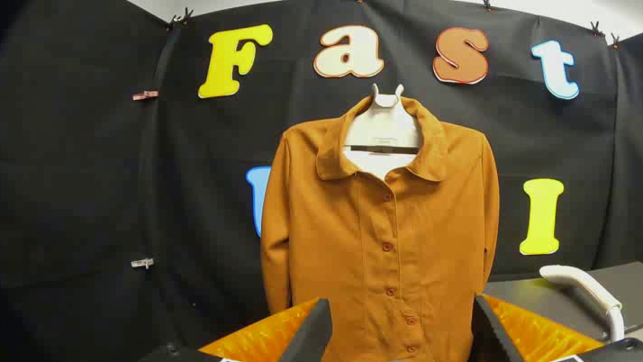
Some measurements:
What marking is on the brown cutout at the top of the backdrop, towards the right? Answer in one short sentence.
The brown cutout is shaped like a letter s with a pale outline.

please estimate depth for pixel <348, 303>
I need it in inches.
19.2 in

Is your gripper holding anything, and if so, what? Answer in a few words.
No, nothing.

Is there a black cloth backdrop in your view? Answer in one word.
Yes

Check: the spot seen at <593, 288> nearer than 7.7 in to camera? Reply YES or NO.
NO

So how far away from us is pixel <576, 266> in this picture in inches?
31.2 in

